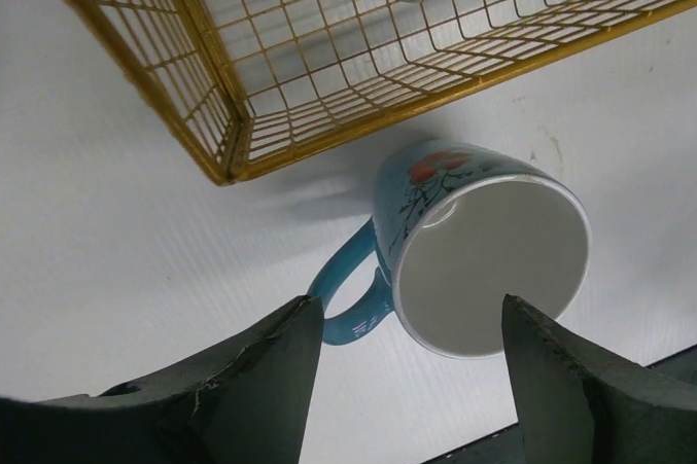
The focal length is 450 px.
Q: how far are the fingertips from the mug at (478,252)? 6.4 cm.
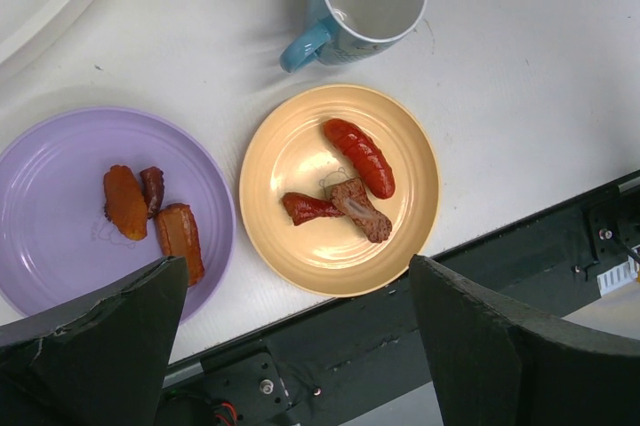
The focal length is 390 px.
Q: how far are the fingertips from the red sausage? 23.2 cm.
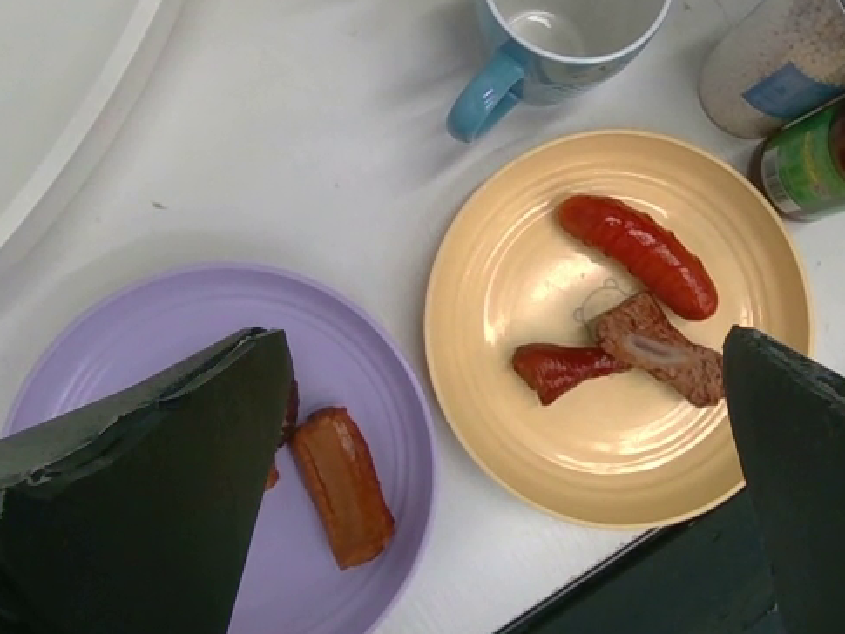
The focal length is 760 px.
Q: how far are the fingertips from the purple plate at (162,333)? 27.5 cm.
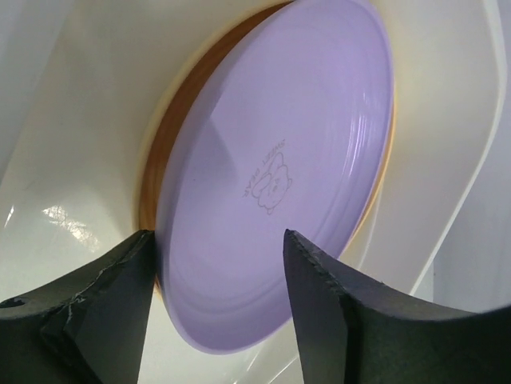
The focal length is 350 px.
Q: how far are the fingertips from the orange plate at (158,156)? 5.8 cm.
